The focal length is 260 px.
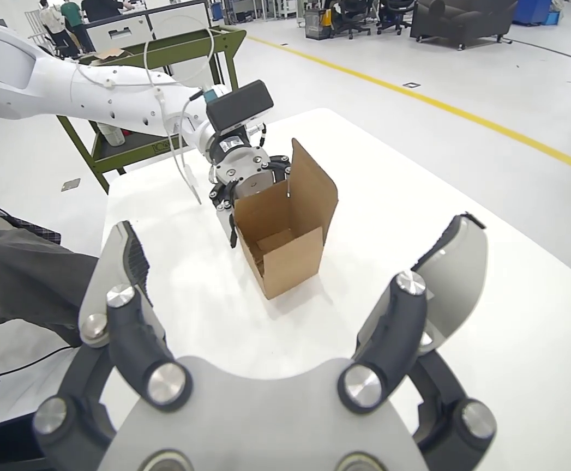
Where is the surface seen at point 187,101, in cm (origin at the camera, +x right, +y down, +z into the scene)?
(-14.7, -19.7, 35.8)

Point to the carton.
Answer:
(293, 255)

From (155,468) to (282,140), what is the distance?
618 mm

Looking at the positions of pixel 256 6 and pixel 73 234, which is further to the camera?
pixel 256 6

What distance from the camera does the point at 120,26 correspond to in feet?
4.192

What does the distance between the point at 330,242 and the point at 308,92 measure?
7.656 ft

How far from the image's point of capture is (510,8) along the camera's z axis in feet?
8.315

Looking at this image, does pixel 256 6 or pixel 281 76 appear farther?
pixel 256 6

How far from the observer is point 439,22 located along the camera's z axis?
2.762 metres

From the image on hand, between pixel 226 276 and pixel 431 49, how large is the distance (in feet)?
12.618

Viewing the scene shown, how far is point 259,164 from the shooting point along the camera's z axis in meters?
0.331

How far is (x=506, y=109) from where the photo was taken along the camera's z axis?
70.02 inches

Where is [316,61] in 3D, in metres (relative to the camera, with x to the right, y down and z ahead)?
(0.356, -2.078, 2.908)

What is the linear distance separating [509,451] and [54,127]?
355.4 centimetres

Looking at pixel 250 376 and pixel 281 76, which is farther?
pixel 281 76

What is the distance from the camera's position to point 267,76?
2736mm

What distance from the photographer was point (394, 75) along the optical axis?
2396 mm

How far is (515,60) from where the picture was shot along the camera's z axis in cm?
244.1
